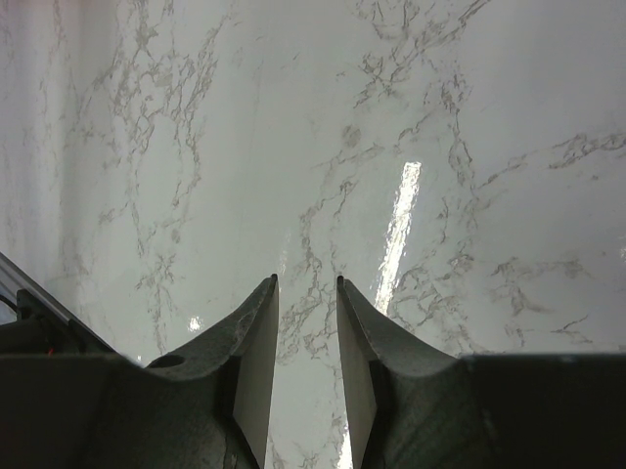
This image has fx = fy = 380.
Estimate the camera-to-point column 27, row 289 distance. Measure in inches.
Around 22.4 in
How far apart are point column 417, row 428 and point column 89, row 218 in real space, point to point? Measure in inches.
Around 18.5 in
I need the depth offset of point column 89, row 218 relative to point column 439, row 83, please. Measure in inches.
Around 9.3 in
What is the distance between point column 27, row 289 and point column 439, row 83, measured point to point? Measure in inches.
Around 25.1 in
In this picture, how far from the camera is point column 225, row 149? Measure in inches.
Around 11.6 in
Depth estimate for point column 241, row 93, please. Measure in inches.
Around 11.0 in
